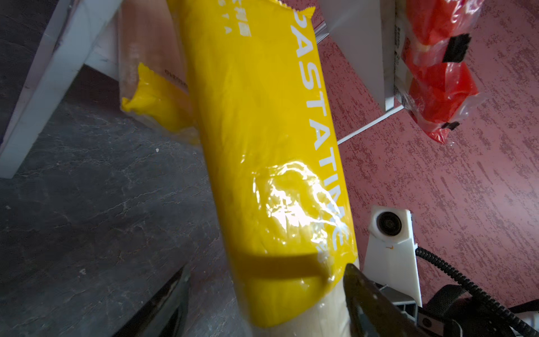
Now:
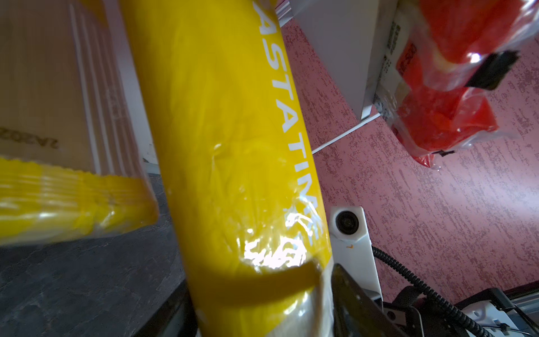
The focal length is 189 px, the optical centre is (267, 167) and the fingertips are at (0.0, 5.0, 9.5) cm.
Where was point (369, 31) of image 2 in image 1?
[378, 34]
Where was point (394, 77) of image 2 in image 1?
[403, 66]
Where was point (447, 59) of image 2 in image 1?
[422, 43]
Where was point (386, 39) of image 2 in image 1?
[393, 39]
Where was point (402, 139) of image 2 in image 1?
[415, 119]
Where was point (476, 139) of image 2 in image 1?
[468, 106]
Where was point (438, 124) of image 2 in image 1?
[435, 97]
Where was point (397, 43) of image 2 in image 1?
[400, 40]
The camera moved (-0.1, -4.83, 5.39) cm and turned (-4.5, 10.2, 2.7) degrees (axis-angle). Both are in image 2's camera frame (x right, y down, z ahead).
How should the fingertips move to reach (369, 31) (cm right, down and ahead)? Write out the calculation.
In image 1: (378, 34)
Lens distortion: small
Without the rotation = (378, 34) rotated by (4.5, -10.2, -2.7) degrees = (335, 19)
Parallax in x = 335 - 369 = -34 px
Pixels from centre = 335 - 267 = 68 px
Depth = (focal length * move right - pixels from centre * move ahead) / parallax = (189 * (-0.1) - 68 * 5.39) / (-34) = (-18.9 - 366.52) / (-34) = -385.42 / (-34) = 11.3 cm
Right of the camera ~ 6.0 cm
Down from the camera ~ -7.6 cm
Offset = (right, down, depth) - fingertips = (6.0, -7.6, 11.3) - (0.0, 5.0, 9.5) = (6.0, -12.6, 1.8) cm
If I closed now, would that point be between the fingertips? no
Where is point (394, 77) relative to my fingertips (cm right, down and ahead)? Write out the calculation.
In image 1: (403, 66)
Lens distortion: small
Without the rotation = (403, 66) rotated by (4.5, -10.2, -2.7) degrees = (357, 52)
Parallax in x = 357 - 394 = -37 px
Pixels from centre = 357 - 267 = 90 px
Depth = (focal length * move right - pixels from centre * move ahead) / parallax = (189 * (-0.1) - 90 * 5.39) / (-37) = (-18.9 - 485.1) / (-37) = -504 / (-37) = 13.6 cm
Right of the camera ~ 9.2 cm
Down from the camera ~ -6.1 cm
Offset = (right, down, depth) - fingertips = (9.2, -6.1, 13.6) - (0.0, 5.0, 9.5) = (9.2, -11.1, 4.1) cm
If I closed now, would that point be between the fingertips? no
